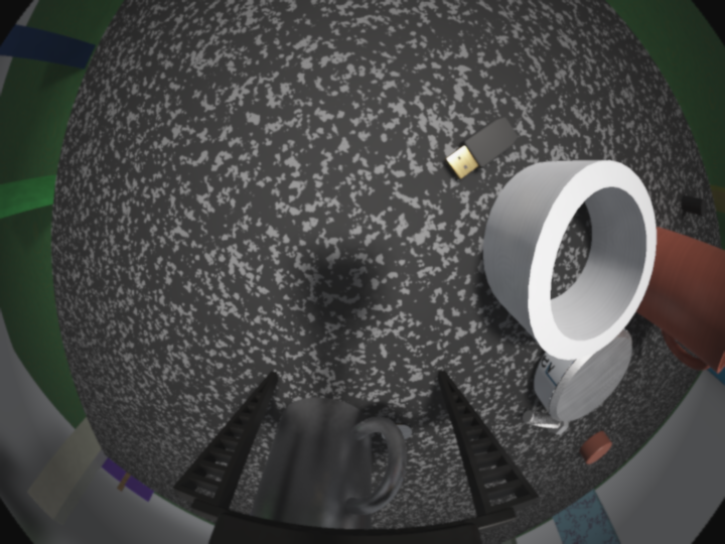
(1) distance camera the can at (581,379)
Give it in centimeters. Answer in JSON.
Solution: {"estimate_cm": 12.3}
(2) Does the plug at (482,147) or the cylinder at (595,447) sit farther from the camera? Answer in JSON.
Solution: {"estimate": "cylinder"}
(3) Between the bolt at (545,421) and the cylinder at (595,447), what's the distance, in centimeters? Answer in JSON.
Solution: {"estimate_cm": 16.8}
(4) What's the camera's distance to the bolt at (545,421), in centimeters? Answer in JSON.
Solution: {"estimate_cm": 16.4}
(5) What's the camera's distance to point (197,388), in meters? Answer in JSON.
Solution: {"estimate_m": 0.176}
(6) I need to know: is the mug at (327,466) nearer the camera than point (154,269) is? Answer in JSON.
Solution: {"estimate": true}
